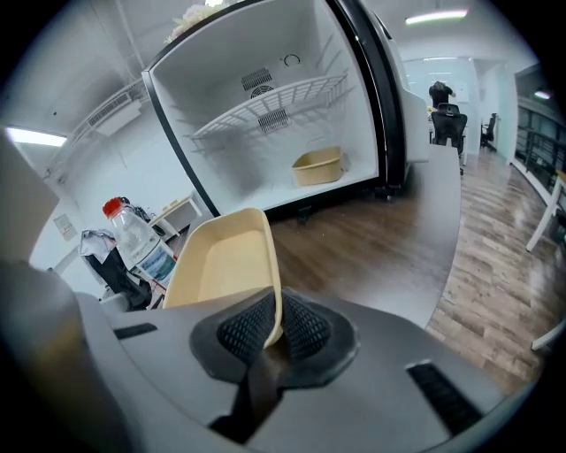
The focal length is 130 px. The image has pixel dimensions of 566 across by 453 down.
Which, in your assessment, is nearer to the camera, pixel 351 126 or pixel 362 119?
pixel 362 119

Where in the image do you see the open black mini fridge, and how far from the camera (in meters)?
(238,163), 0.434 meters

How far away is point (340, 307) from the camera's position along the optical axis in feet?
0.234

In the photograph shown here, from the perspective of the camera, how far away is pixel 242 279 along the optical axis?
150mm

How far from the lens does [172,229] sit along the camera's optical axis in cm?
277.1

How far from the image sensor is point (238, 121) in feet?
0.990

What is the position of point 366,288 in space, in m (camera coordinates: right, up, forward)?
(0.108, -0.083, 0.143)

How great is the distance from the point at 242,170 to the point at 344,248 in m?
0.413

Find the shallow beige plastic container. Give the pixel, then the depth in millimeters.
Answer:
(221,264), 167 millimeters

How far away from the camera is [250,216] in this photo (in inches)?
7.11

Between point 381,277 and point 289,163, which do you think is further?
point 289,163

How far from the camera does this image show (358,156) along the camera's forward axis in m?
0.281

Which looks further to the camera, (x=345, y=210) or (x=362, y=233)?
(x=345, y=210)

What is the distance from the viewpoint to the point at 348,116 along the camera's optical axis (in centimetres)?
24.3

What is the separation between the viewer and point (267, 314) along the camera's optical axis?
92mm

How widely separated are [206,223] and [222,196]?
16.7cm

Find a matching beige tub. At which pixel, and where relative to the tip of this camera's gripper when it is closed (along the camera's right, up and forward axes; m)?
(317, 165), offset (0.081, 0.170, 0.144)

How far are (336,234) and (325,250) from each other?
0.142 ft

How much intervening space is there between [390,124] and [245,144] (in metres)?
0.405

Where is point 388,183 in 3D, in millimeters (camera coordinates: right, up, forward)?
(227, 84, 232)
